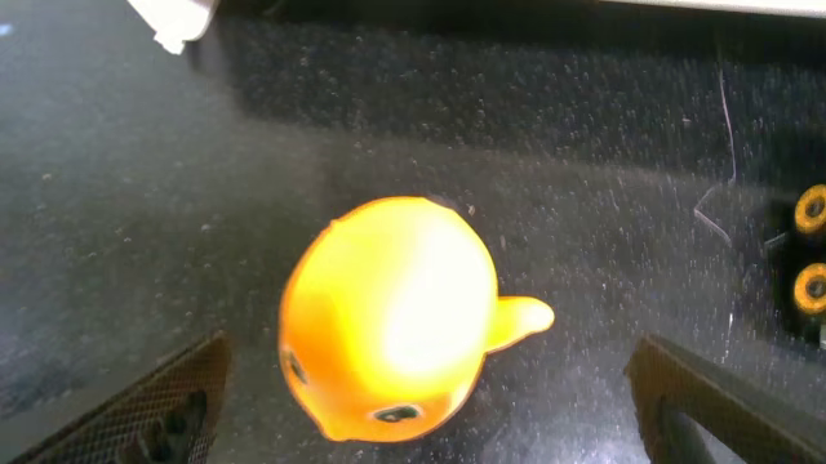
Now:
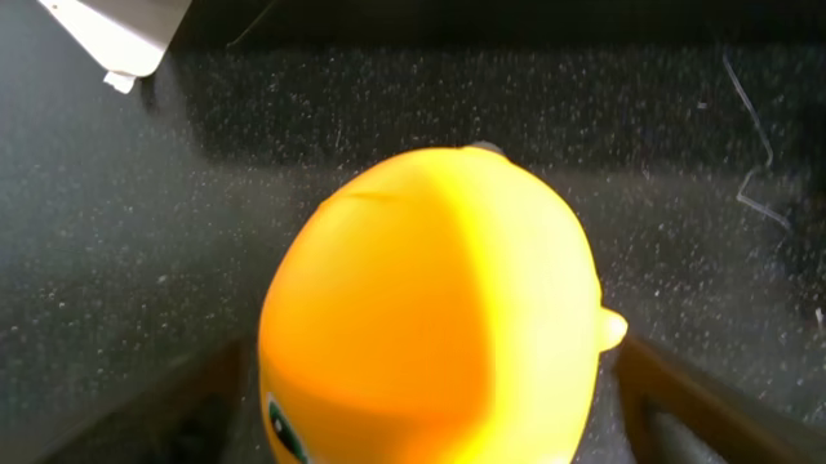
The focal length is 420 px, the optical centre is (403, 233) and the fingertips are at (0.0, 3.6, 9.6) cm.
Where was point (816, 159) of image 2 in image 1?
[775, 182]
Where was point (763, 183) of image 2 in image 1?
[719, 200]
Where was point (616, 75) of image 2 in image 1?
[615, 80]
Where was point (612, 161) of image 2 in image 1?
[592, 165]
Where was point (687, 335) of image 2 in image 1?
[620, 322]
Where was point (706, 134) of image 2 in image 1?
[682, 148]
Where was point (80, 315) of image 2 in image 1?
[141, 249]
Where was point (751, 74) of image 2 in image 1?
[741, 92]
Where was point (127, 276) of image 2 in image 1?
[177, 222]
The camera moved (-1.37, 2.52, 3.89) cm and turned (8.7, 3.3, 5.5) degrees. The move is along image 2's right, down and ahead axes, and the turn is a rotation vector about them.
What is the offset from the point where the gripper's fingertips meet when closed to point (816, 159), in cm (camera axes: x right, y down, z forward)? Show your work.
In image 1: (775, 182)
Lens distortion: small
With the camera's turn undone = (775, 182) rotated by (-8.7, -3.3, -5.5) degrees = (727, 215)
Disparity in x = 727 - 816 = -89 px
Pixels from centre = 727 - 403 = 324 px
Depth = (focal length · move right - pixels from centre · move ahead) / disparity = (420 · (-1.37) - 324 · 3.89) / (-89) = (-575.4 - 1260.36) / (-89) = -1835.76 / (-89) = 20.6 cm
Right of the camera ≈ 20.5 cm
Down from the camera ≈ -3.7 cm
Offset = (right, down, depth) - fingertips = (20.5, -3.7, 20.6) - (0.0, 3.6, 9.6) = (20.5, -7.3, 11.0) cm
Would closing now pinch that exact spot? no
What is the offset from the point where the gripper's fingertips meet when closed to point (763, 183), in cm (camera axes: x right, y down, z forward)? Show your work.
In image 1: (719, 200)
Lens distortion: small
With the camera's turn undone = (719, 200) rotated by (-8.7, -3.3, -5.5) degrees = (680, 236)
Disparity in x = 680 - 763 = -83 px
Pixels from centre = 680 - 403 = 277 px
Depth = (focal length · move right - pixels from centre · move ahead) / disparity = (420 · (-1.37) - 277 · 3.89) / (-83) = (-575.4 - 1077.53) / (-83) = -1652.93 / (-83) = 19.9 cm
Right of the camera ≈ 17.3 cm
Down from the camera ≈ -2.4 cm
Offset = (right, down, depth) - fingertips = (17.3, -2.4, 19.9) - (0.0, 3.6, 9.6) = (17.3, -6.0, 10.3) cm
Would closing now pinch that exact spot? no
